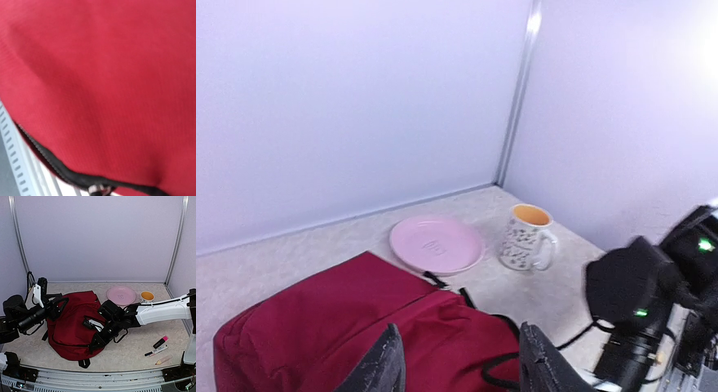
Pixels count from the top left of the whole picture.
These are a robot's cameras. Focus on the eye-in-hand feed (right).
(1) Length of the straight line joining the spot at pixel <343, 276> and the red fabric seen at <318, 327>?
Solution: 7.7 centimeters
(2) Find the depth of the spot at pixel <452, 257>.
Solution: 58.9 centimeters
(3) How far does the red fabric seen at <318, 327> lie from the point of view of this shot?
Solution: 24.3 centimeters
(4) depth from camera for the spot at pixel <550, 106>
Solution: 83.4 centimeters
